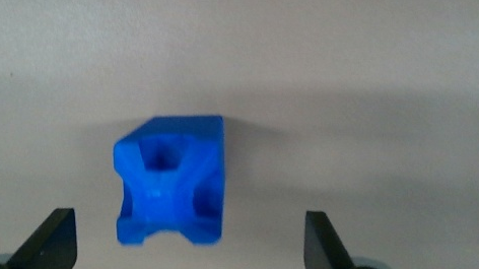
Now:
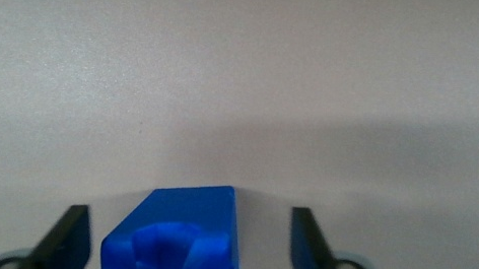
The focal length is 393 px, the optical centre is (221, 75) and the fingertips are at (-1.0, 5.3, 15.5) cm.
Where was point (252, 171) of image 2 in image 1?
[240, 103]
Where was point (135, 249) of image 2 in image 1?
[141, 149]
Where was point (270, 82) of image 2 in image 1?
[259, 26]
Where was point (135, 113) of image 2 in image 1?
[137, 49]
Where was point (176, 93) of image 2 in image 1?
[173, 33]
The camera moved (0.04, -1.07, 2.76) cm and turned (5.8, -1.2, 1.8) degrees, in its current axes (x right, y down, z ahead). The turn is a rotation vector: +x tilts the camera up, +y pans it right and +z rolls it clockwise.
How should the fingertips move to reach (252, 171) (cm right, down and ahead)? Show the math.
In image 1: (240, 103)
Lens distortion: small
With the camera's turn undone = (240, 103) rotated by (-5.8, 1.2, -1.8) degrees = (250, 143)
Disparity in y = 143 − 171 = -28 px
Pixels from centre = 143 − 75 = 68 px
Depth = (focal length × move down − pixels from centre × move ahead) / disparity = (393 × (-1.07) − 68 × 2.76) / (-28) = (-420.51 − 187.68) / (-28) = -608.19 / (-28) = 21.7 cm
Right of the camera = (x − centre x) × depth / focal length = (252 − 221) × 21.7 / 393 = 1.7 cm
Down from the camera = (y − centre y) × depth / focal length = (171 − 75) × 21.7 / 393 = 5.3 cm
Offset = (right, down, depth) − fingertips = (1.7, 5.3, 21.7) − (-1.0, 5.3, 15.5) = (2.7, 0.0, 6.2) cm
Between the fingers? no
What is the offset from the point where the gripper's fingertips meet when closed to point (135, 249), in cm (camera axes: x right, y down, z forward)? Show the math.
In image 1: (141, 149)
Lens distortion: small
With the camera's turn undone = (141, 149) rotated by (-5.8, 1.2, -1.8) degrees = (151, 193)
Disparity in y = 193 − 249 = -56 px
Pixels from centre = 193 − 75 = 118 px
Depth = (focal length × move down − pixels from centre × move ahead) / disparity = (393 × (-1.07) − 118 × 2.76) / (-56) = (-420.51 − 325.68) / (-56) = -746.19 / (-56) = 13.3 cm
Right of the camera = (x − centre x) × depth / focal length = (135 − 221) × 13.3 / 393 = -2.9 cm
Down from the camera = (y − centre y) × depth / focal length = (249 − 75) × 13.3 / 393 = 5.9 cm
Offset = (right, down, depth) − fingertips = (-2.9, 5.9, 13.3) − (-1.0, 5.3, 15.5) = (-1.9, 0.6, -2.2) cm
Between the fingers? yes
